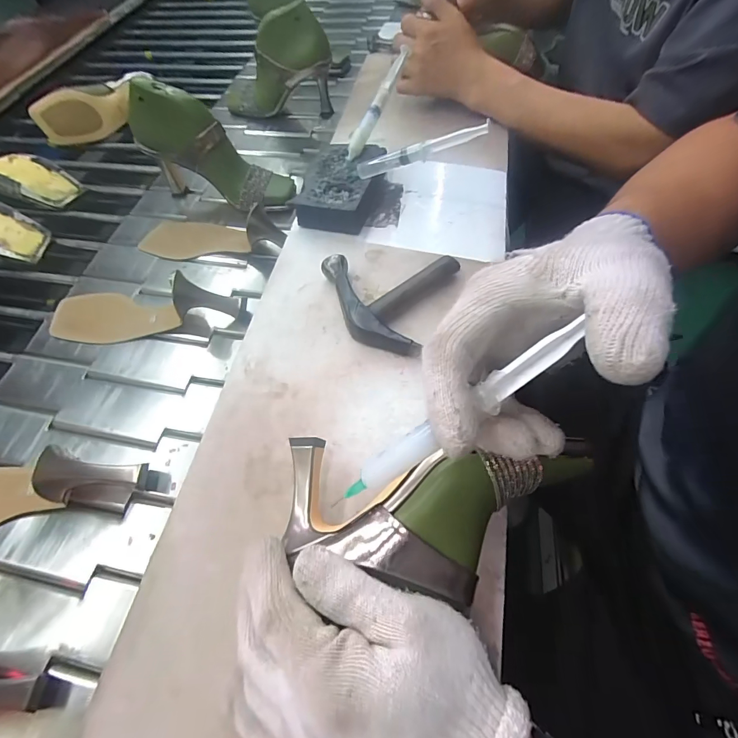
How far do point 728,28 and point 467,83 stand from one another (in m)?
0.279

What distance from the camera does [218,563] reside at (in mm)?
282

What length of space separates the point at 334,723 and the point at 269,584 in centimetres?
6.6

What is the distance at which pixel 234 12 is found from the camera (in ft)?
3.615

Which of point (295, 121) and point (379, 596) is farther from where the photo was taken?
point (295, 121)

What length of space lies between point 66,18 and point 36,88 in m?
0.328

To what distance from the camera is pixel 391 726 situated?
17.1 cm

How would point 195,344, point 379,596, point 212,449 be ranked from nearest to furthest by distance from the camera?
1. point 379,596
2. point 212,449
3. point 195,344

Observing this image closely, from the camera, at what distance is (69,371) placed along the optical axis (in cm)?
45.1

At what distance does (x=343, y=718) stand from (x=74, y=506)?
0.330 meters

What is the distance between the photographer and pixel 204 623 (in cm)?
26.4

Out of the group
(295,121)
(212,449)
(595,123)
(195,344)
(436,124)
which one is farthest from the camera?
(295,121)

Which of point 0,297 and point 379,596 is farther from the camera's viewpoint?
point 0,297

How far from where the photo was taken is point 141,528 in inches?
13.83

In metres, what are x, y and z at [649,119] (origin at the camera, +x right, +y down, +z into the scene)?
(0.350, -0.311, 0.489)

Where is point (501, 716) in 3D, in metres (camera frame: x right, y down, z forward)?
(0.062, 0.164, 0.185)

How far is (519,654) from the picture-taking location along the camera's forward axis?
401 mm

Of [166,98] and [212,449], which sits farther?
[166,98]

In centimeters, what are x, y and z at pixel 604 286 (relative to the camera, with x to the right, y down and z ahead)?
(9.4, -3.3, 15.8)

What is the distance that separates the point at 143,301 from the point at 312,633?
17.87 inches

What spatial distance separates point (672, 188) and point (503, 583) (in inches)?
12.07

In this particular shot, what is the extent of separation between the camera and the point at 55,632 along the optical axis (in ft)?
1.030

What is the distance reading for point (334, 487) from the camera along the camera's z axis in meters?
0.309
